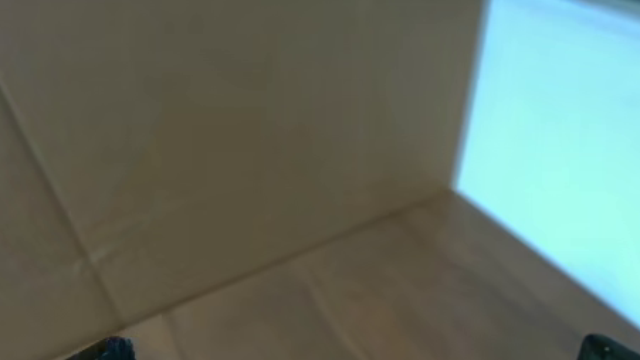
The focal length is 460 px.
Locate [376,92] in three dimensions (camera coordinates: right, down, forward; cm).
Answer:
(8.1, -12.2, 65.1)

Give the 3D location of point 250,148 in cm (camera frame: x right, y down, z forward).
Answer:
(-8.7, -4.0, 59.0)

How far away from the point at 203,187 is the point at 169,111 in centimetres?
11.2

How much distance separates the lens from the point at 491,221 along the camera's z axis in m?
0.774

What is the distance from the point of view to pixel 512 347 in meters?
0.575

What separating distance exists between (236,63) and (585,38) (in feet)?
1.420

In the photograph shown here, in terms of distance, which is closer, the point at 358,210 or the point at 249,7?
the point at 249,7

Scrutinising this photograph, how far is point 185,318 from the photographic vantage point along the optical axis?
0.633 metres

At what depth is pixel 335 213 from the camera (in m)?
0.731

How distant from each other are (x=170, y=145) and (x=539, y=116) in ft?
1.664

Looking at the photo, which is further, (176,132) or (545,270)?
(545,270)

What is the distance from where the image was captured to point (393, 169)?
29.47 inches

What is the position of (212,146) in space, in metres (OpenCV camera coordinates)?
(-0.128, -0.039, 0.562)

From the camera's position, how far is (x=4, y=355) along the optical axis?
56.4 centimetres

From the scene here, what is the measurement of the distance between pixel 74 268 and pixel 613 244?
692mm

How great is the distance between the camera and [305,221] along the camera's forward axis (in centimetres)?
70.7

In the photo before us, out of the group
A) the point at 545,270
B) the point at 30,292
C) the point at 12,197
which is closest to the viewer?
the point at 12,197

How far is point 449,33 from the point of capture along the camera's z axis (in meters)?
0.664

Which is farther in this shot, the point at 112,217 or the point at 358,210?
the point at 358,210

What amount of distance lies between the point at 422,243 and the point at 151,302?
414mm

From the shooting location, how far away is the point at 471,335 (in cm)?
59.4

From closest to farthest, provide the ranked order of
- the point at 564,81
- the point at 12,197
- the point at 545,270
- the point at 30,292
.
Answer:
the point at 12,197
the point at 30,292
the point at 564,81
the point at 545,270

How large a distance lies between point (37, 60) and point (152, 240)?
24.5cm
